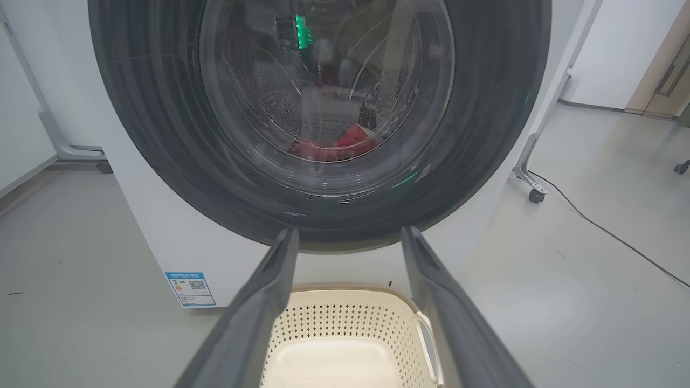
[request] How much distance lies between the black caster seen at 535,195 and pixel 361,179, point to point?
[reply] 95.5 cm
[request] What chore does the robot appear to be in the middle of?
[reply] Doing laundry
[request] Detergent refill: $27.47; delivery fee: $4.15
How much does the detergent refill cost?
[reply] $27.47
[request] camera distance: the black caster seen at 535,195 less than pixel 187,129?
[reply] No
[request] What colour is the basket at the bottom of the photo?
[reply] The basket is cream.
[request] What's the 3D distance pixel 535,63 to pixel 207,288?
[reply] 59.3 cm
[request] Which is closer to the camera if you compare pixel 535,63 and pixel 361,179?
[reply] Pixel 535,63
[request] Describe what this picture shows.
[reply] A gripper's two grey fingers reach toward a white front-loading washing machine with red items inside, with a perforated basket on the floor below.
